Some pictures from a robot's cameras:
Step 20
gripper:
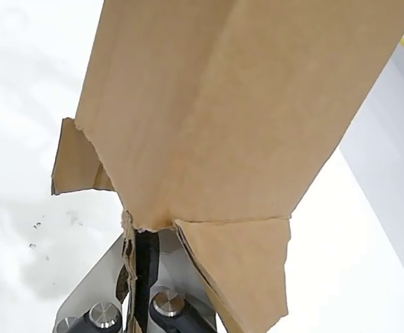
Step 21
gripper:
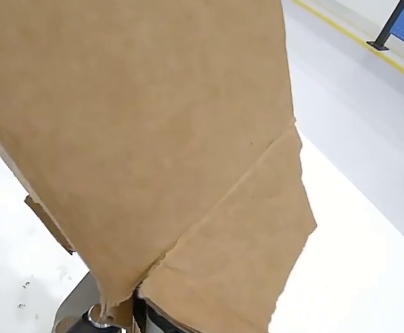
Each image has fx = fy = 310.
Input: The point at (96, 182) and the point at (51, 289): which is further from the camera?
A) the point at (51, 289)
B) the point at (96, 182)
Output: A) the point at (51, 289)
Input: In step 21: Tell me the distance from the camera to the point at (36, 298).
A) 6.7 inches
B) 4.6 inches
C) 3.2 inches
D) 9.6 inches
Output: D) 9.6 inches
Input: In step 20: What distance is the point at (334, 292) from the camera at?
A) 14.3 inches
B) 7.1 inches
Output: A) 14.3 inches
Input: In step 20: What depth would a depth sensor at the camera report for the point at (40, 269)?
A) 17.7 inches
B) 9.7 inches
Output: B) 9.7 inches
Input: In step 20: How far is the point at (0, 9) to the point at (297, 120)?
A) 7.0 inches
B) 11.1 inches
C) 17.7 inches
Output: C) 17.7 inches
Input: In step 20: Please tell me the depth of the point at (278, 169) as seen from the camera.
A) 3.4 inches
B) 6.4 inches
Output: A) 3.4 inches
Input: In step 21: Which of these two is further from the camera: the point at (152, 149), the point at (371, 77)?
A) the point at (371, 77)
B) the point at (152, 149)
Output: A) the point at (371, 77)
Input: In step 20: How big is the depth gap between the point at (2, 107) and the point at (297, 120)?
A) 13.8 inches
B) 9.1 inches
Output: B) 9.1 inches
